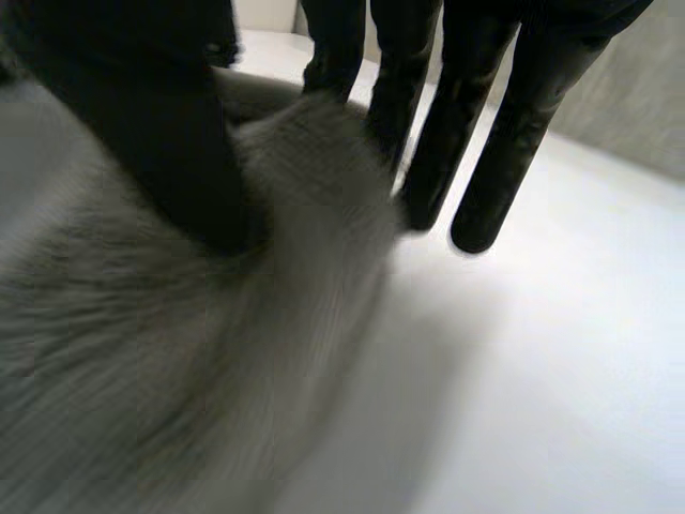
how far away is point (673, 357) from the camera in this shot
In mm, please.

206

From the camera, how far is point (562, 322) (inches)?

8.3

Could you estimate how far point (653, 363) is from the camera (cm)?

19.8

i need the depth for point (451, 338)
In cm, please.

18.4

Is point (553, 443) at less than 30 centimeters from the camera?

Yep

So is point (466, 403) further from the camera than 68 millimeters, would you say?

Yep

